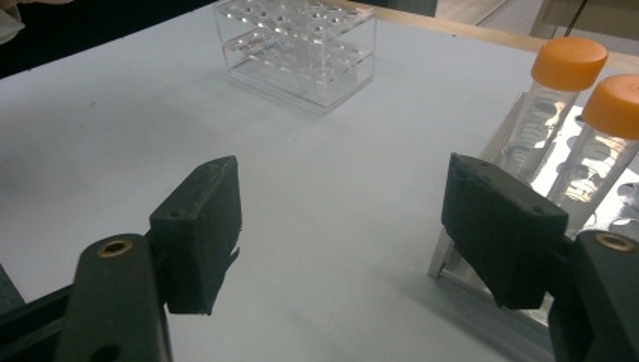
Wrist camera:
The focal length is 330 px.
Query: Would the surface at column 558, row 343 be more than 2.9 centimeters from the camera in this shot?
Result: Yes
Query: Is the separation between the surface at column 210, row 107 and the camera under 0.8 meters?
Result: Yes
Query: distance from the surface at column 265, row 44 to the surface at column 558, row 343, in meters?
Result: approx 0.33 meters
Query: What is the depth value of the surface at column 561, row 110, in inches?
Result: 5 inches from the camera.
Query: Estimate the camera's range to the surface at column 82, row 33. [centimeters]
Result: Around 54 centimeters.
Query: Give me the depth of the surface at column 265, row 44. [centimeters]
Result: Around 33 centimeters.
